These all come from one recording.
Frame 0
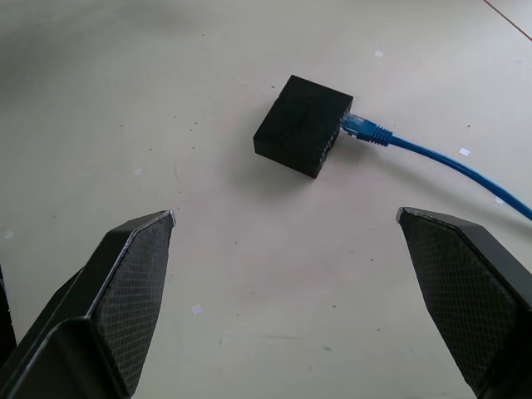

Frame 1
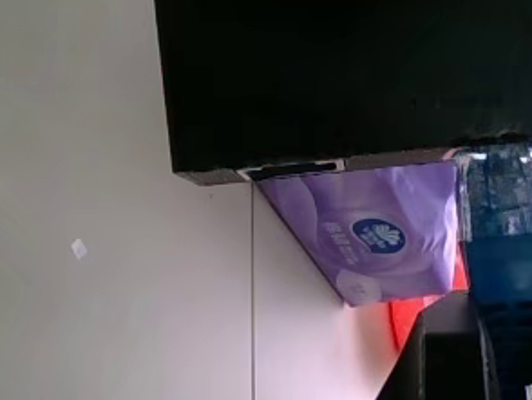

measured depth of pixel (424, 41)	82 millimetres
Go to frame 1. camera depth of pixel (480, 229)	84 millimetres
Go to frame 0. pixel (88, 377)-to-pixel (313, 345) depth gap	104 millimetres
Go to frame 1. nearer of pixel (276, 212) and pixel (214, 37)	Pixel (214, 37)
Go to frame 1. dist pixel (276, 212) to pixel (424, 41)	318 millimetres
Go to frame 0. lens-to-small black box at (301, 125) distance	200 millimetres
